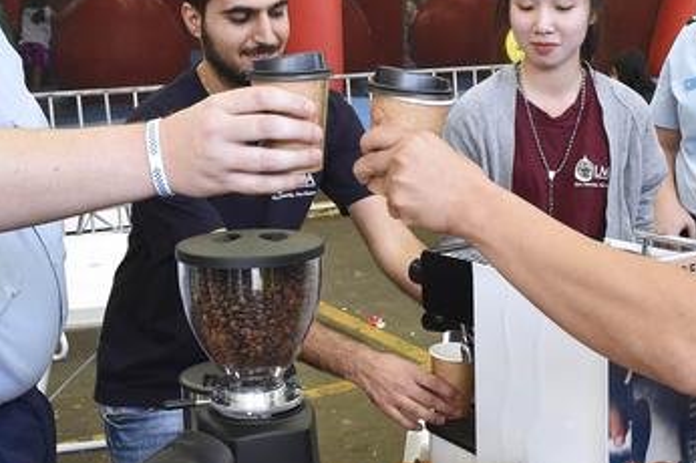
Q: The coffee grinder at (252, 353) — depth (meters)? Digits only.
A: 1.570
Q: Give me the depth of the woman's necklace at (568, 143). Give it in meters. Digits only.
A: 2.661
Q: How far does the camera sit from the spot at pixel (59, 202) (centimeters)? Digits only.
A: 134.0
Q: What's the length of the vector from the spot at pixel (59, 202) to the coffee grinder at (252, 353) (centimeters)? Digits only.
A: 34.1
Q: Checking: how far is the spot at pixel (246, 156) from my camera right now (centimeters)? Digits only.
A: 132.7
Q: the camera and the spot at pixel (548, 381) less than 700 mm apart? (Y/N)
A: N
